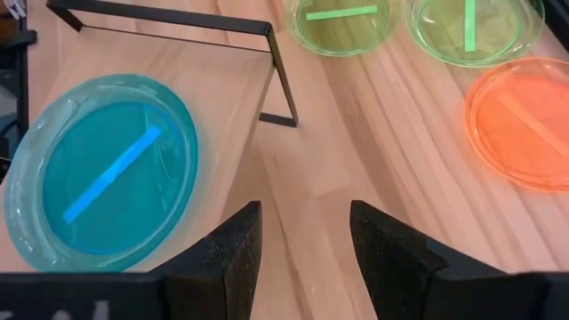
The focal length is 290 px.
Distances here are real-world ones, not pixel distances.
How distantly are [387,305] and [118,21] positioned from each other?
1.831ft

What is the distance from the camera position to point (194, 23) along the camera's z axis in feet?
0.689

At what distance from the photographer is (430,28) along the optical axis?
15.09 inches

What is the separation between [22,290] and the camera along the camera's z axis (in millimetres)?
34

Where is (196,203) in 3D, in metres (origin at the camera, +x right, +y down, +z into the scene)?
(-0.061, 0.029, 0.205)

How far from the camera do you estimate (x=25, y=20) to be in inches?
19.46

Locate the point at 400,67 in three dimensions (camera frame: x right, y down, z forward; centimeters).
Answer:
(15.4, -12.3, 37.3)

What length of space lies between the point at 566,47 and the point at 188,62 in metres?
0.437

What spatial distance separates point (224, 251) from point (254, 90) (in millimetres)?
177

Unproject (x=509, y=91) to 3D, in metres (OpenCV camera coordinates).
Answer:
(0.273, -0.085, 0.342)

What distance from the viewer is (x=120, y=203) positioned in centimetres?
20.7

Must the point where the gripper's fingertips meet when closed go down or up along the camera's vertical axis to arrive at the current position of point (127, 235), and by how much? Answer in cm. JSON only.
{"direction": "down", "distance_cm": 3.2}

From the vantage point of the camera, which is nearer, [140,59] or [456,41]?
[140,59]

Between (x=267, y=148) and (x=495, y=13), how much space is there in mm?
350

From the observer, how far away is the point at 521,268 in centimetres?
29.1

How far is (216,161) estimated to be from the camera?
0.213m

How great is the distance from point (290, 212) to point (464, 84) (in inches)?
10.56

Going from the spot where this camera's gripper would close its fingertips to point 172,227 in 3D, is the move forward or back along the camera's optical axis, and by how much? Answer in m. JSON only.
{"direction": "forward", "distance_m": 0.090}

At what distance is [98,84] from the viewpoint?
231mm

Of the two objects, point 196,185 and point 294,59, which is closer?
point 196,185

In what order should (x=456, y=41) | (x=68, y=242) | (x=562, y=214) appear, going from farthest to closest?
(x=456, y=41)
(x=562, y=214)
(x=68, y=242)

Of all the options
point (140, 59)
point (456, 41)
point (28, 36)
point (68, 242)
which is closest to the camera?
point (68, 242)

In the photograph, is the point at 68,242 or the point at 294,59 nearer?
the point at 68,242

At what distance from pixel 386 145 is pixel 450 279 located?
0.310 m

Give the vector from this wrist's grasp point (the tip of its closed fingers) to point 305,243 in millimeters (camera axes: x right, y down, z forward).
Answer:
(16, 74, 218)

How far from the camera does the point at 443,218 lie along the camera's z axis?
31.5 centimetres

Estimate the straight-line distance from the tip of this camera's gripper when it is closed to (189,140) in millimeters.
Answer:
134
